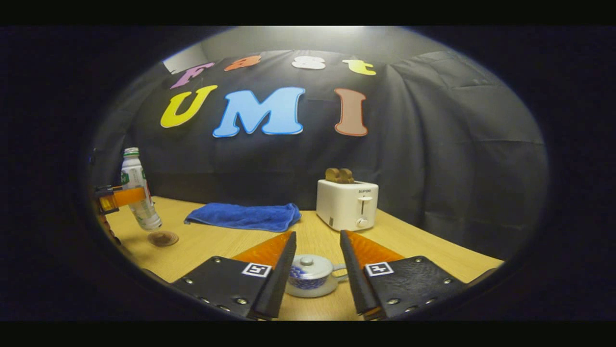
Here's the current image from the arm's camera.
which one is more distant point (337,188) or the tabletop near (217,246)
point (337,188)
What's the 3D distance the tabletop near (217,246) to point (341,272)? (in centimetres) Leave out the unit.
27.5
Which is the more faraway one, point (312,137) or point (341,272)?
point (312,137)
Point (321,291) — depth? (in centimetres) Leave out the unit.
14.3
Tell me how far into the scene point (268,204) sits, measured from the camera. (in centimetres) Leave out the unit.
58.3
